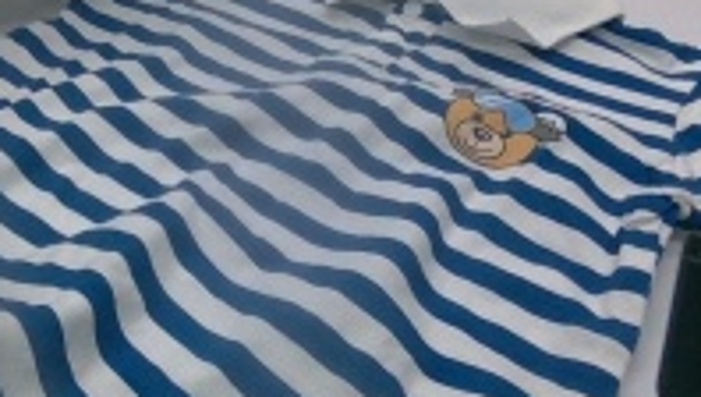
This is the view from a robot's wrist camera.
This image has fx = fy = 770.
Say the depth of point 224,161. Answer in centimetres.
Looks like 25.4 centimetres.

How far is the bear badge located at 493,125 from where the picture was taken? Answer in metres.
Roughly 0.274 metres from the viewpoint.

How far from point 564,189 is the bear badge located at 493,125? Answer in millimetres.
I get 36 millimetres.

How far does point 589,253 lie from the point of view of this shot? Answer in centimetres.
It's roughly 22.9 centimetres from the lens.

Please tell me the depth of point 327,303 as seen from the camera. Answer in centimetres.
Looks like 19.8 centimetres.

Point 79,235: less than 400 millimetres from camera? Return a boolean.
True

